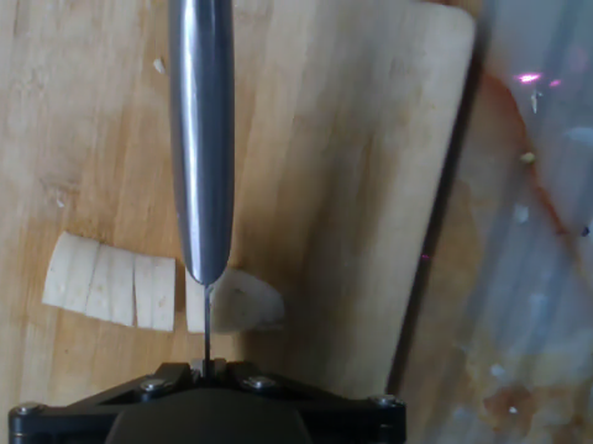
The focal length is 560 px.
Who's closer to the camera, the knife or the white radish?

The knife

What's the minimum gripper opening that fits around the white radish (millimeters)? Say it as you would aloud.

Nineteen millimetres

What would a ruler say the white radish is, lengthwise (millimeters)? Say it as you would aloud.

Thirty-six millimetres

